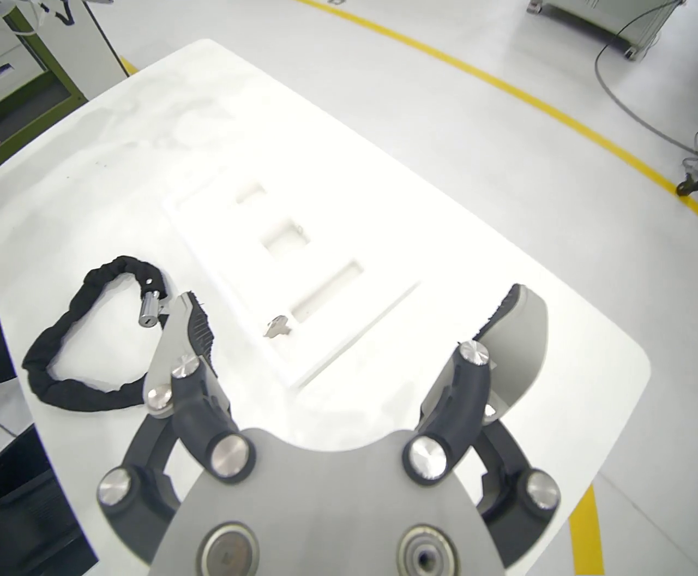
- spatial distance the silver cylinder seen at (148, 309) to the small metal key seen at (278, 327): 15.3 centimeters
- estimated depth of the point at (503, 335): 8.5 centimeters
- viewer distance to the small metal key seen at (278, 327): 26.4 centimeters
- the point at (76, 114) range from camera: 49.0 centimeters
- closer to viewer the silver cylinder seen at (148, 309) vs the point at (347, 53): the silver cylinder seen at (148, 309)
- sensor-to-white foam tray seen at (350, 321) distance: 27.6 centimeters
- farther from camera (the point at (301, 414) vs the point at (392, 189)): the point at (392, 189)
